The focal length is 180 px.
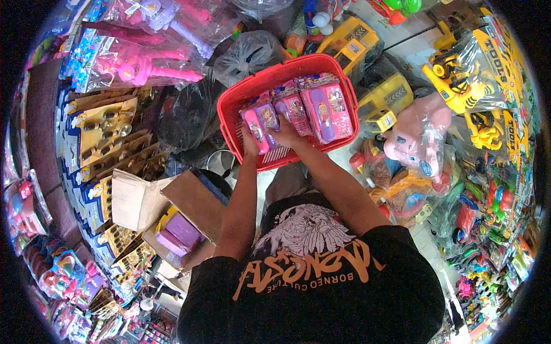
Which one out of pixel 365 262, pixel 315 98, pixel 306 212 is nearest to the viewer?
pixel 365 262

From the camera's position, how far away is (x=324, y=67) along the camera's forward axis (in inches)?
17.06

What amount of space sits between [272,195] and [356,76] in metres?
0.776

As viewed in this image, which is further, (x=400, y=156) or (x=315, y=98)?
(x=400, y=156)

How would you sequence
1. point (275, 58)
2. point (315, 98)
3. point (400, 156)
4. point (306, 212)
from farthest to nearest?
1. point (400, 156)
2. point (275, 58)
3. point (315, 98)
4. point (306, 212)

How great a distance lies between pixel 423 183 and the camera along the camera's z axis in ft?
2.670

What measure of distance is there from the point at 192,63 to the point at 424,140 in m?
0.938

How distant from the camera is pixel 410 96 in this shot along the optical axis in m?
0.752

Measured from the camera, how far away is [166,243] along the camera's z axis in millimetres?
692

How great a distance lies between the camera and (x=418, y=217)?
3.499 ft

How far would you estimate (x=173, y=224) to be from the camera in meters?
0.723

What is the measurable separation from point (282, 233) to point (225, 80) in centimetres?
63.4

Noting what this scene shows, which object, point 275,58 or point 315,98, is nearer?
point 315,98

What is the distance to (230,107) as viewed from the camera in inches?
20.29

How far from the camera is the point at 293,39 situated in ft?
2.572

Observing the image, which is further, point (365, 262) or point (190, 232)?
point (190, 232)

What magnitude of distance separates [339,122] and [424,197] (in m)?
0.928

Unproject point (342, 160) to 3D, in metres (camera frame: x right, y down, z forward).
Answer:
(0.512, -0.094, 1.308)

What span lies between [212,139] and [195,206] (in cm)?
72.7

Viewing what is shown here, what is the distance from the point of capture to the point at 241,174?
0.511m

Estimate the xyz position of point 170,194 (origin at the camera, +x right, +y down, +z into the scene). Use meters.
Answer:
(-0.342, 0.069, 0.494)

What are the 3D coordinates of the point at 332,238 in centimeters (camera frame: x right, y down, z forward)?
(9.7, 11.4, 28.2)

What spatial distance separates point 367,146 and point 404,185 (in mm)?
371
